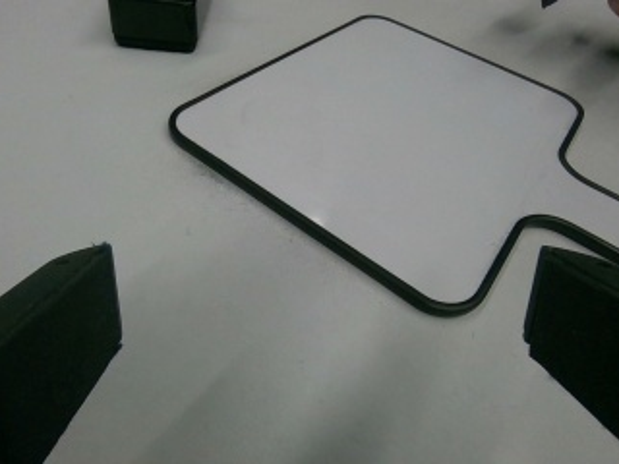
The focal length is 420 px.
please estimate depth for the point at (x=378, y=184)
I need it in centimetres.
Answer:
19.4
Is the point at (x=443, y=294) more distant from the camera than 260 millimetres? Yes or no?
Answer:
no
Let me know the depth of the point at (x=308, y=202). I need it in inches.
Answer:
7.1
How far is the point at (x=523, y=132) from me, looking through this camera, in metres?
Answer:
0.242
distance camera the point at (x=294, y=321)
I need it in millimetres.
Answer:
146
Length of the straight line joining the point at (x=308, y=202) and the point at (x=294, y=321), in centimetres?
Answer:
5.6
